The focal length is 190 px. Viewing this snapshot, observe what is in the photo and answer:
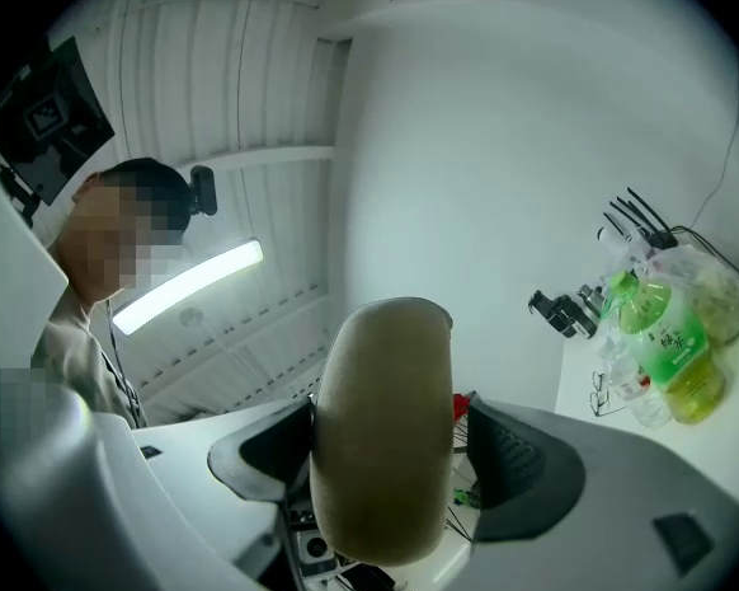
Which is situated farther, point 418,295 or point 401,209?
point 418,295

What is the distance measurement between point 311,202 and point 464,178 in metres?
1.428

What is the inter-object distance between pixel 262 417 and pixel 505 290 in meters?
1.131

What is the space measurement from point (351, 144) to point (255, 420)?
1.663 m

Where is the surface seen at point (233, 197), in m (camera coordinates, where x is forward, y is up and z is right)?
(1.254, 0.765, -1.061)

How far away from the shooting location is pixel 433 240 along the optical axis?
1.111 metres

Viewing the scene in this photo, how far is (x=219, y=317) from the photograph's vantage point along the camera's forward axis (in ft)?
5.766

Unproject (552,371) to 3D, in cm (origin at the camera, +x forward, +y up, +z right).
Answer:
(79.1, -43.4, 107.1)

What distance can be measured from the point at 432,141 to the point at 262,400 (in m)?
4.231

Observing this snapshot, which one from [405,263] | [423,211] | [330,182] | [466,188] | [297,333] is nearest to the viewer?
[466,188]

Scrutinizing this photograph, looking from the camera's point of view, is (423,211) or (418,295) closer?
(423,211)

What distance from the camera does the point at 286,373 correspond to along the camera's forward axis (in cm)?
337.4

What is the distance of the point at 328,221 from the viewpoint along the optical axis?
2.042m

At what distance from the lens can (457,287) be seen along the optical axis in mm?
1116

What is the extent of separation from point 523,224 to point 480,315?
1.920ft

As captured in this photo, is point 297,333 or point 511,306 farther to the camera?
point 297,333

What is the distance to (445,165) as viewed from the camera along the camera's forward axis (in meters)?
0.860

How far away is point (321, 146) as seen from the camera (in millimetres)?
1316

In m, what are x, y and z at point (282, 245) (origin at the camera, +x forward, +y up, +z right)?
(1.849, 0.505, -0.880)

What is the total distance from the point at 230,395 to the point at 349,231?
123.38 inches

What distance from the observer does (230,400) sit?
8.496 ft

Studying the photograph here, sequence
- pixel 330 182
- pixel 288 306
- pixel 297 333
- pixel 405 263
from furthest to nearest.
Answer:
pixel 297 333, pixel 288 306, pixel 330 182, pixel 405 263

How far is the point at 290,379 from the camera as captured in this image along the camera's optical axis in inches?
131.52
